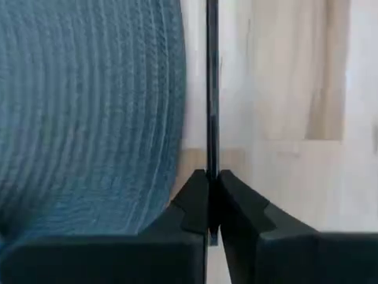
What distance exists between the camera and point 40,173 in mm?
122

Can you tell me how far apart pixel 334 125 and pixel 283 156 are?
2.9cm

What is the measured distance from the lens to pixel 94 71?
12.0 cm

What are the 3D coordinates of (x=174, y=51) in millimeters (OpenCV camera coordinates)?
(-7, -42, 119)

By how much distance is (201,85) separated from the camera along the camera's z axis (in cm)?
11.8

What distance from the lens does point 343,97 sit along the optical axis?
0.12 meters

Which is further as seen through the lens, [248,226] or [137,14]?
[137,14]

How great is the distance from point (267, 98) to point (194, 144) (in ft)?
0.14

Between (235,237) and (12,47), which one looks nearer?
(235,237)

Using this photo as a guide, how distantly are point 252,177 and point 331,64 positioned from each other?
2.56 inches

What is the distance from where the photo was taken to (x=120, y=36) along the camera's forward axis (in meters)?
0.12

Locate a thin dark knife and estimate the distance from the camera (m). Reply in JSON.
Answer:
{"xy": [211, 79], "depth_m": 0.118}

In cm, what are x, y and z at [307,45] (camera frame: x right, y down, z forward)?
(5.6, -4.5, 12.0)

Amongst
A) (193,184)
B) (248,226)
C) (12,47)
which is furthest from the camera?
(12,47)

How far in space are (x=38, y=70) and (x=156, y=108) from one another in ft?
0.19

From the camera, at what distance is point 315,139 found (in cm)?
12.4

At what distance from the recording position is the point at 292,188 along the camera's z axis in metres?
0.13

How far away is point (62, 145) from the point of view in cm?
12.1
